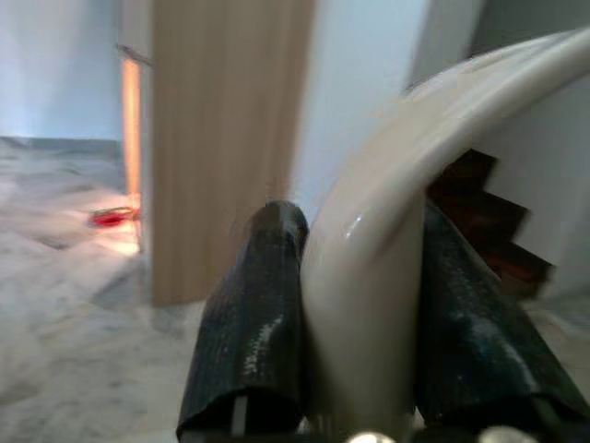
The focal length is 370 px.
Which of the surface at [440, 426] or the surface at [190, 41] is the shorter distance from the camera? the surface at [440, 426]
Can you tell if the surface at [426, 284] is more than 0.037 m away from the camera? yep
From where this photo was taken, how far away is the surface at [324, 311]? ~0.059 m
